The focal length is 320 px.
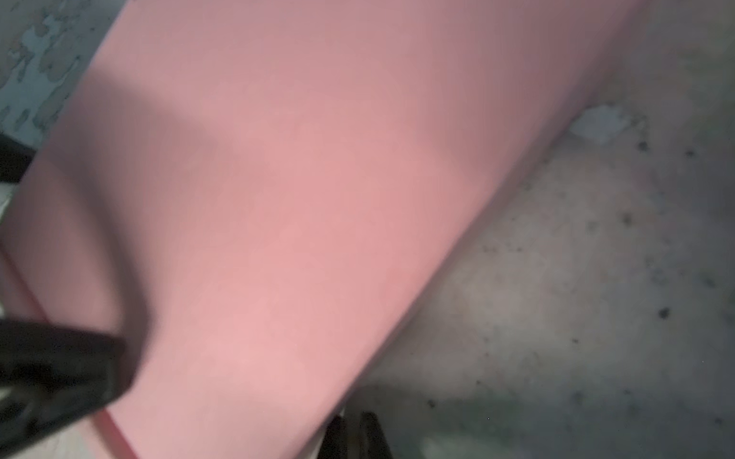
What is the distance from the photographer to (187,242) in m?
0.072

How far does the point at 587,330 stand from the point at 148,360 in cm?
11.0

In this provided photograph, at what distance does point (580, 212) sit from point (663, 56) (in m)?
0.044

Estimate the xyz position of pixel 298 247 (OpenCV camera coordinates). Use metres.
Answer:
(-0.014, 0.004, 0.065)

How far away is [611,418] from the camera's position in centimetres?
8.3

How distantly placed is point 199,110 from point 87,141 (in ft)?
0.128

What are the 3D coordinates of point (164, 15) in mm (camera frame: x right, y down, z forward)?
(-53, -52, 84)

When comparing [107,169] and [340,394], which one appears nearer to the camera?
[340,394]

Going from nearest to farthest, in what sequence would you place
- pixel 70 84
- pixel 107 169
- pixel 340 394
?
pixel 340 394 → pixel 107 169 → pixel 70 84

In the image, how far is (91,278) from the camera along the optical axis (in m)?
0.080

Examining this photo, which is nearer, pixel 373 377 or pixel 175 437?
pixel 175 437

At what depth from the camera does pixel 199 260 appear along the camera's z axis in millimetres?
71

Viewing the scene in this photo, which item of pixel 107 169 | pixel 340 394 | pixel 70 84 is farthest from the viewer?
pixel 70 84

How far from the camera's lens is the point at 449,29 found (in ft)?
0.208

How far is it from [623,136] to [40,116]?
234mm

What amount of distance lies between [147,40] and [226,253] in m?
0.061

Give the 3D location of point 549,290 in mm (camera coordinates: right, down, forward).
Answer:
(49, 16, 90)

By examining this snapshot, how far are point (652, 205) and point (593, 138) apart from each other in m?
0.021

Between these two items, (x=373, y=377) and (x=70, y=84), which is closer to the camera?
(x=373, y=377)

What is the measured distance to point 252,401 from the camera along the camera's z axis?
6.4 centimetres

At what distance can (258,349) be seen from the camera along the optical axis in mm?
64

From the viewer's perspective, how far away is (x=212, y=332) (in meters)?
0.068

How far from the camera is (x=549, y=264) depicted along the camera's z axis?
91 millimetres
